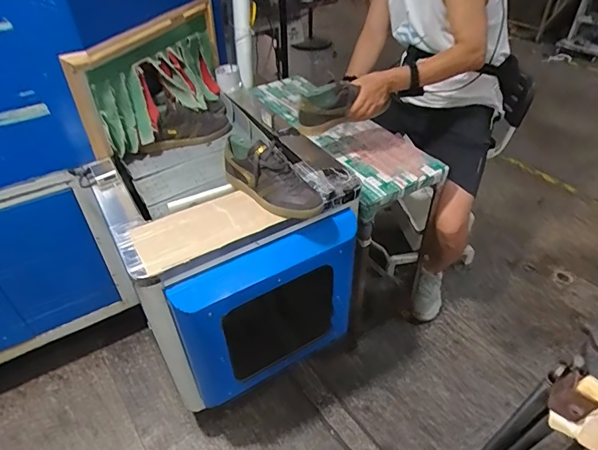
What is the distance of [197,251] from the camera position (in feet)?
3.095

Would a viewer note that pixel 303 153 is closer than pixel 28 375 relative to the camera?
Yes

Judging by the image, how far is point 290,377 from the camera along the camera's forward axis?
1.596m

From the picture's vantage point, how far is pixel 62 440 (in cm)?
140.8

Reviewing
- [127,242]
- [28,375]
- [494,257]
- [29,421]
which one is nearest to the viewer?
[127,242]

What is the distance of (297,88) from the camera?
1865 millimetres

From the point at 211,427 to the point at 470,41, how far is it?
145.6 centimetres

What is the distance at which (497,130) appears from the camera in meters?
1.532

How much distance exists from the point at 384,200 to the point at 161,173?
0.658 meters

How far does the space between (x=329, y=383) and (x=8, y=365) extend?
115.9 cm

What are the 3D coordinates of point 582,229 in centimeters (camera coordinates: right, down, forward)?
(142.8, 2.5, 216.1)

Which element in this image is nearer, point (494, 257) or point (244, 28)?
point (244, 28)

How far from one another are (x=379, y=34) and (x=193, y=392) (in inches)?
52.15

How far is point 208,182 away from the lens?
125.9 cm

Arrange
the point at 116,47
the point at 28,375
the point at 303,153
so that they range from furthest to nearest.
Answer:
the point at 28,375, the point at 303,153, the point at 116,47

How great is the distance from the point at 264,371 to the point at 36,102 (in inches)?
36.74

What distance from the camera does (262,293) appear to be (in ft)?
3.388

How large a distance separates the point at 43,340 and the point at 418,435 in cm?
130.2

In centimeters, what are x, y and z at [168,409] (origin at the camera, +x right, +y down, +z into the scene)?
(-46.2, 65.2, 151.7)

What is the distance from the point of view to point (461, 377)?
1.584m

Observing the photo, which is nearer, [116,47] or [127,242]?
[127,242]

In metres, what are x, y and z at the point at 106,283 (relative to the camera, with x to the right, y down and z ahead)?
(-0.676, 0.207, 1.508)

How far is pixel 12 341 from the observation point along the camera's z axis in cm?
138.7
